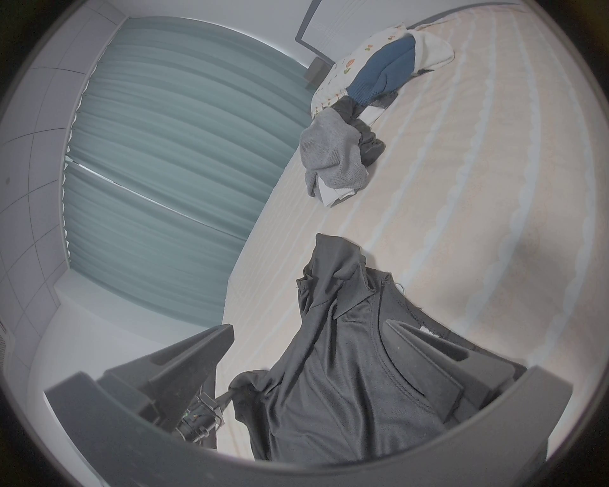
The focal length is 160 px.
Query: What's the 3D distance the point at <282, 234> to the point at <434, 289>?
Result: 49.7 cm
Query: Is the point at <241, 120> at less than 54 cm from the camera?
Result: no
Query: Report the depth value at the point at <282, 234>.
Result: 57.8 cm
